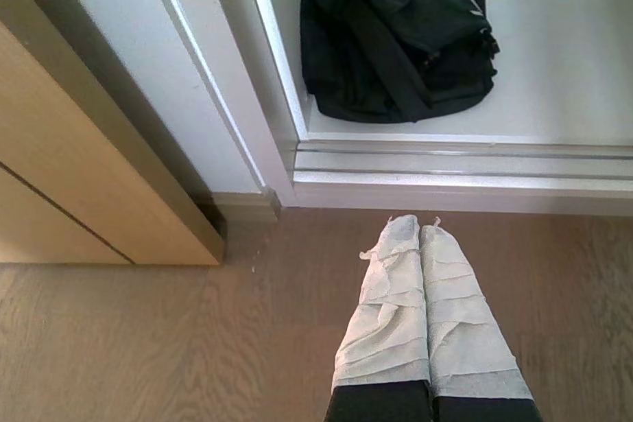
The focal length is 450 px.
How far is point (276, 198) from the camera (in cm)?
79.4
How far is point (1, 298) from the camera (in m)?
0.78
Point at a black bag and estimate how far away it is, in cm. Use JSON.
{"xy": [397, 53], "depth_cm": 70.5}
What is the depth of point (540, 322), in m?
0.73
